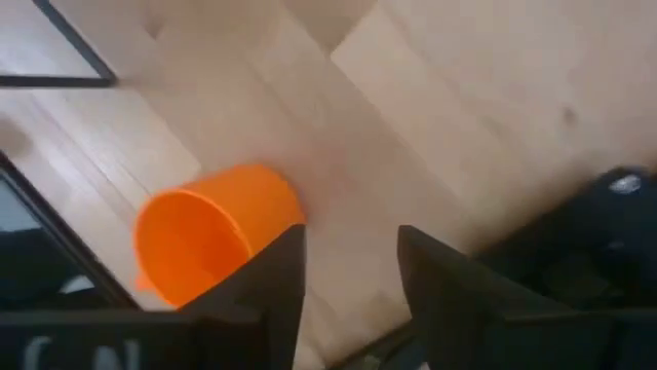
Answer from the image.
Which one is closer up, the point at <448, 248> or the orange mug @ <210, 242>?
The point at <448, 248>

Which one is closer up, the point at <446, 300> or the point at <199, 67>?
The point at <446, 300>

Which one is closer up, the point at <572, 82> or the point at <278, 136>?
The point at <572, 82>

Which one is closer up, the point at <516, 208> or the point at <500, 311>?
The point at <500, 311>

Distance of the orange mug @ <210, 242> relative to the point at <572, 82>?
27.0 centimetres

